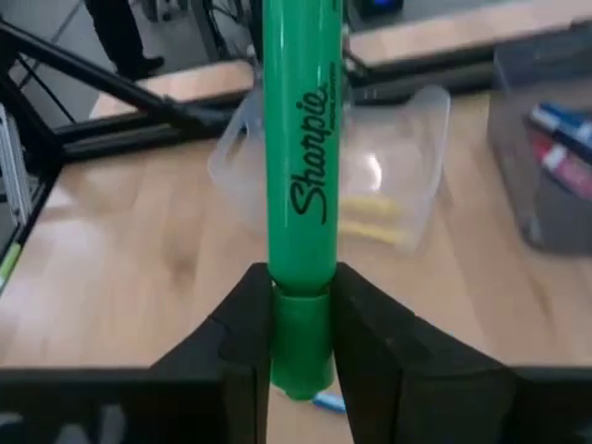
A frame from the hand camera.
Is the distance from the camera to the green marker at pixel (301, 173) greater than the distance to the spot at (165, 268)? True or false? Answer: false
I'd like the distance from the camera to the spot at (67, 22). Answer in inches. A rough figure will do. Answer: approximately 124 in
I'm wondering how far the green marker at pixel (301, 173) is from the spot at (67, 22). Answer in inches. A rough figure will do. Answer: approximately 156 in
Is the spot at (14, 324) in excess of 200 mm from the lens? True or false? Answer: true
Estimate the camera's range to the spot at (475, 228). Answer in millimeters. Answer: approximately 370 mm
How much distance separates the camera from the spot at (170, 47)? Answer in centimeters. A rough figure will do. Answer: approximately 248 cm
